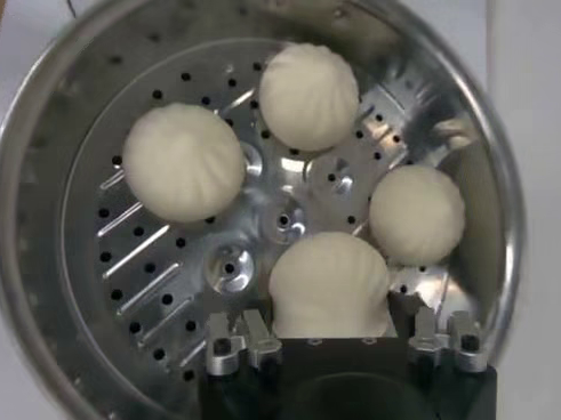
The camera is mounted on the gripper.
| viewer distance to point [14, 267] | 17.7 cm. |
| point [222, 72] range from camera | 28.6 cm. |
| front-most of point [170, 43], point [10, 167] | Point [10, 167]. |
